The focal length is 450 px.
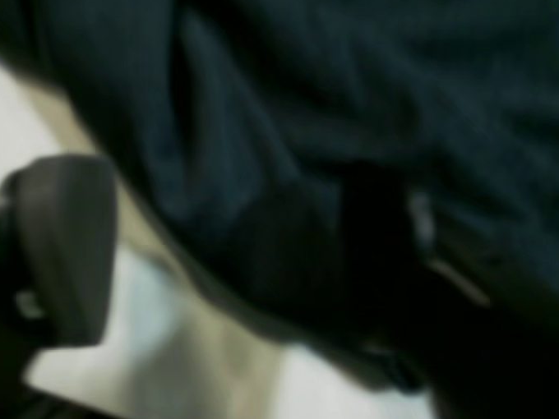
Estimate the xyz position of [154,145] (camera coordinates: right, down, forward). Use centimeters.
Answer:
(-3.0, -1.6, 10.6)

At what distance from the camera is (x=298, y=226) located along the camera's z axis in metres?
0.107

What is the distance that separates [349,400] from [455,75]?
0.096 meters

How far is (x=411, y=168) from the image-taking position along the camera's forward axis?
131mm

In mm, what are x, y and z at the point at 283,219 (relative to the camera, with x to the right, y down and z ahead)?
(1, 3, 108)

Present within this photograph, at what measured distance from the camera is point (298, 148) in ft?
0.384

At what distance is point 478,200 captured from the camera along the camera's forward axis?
0.435 feet

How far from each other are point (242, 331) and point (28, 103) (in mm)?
91

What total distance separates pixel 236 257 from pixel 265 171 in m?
0.022

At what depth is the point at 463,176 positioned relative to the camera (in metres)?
0.130

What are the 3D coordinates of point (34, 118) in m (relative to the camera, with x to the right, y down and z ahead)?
(-0.072, -0.027, 0.126)

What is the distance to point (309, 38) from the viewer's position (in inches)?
5.01

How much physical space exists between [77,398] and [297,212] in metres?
0.080

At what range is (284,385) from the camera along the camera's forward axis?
0.124 metres

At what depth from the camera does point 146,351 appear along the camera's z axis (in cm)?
12.2

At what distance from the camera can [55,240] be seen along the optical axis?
7.1cm

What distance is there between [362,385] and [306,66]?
90 mm
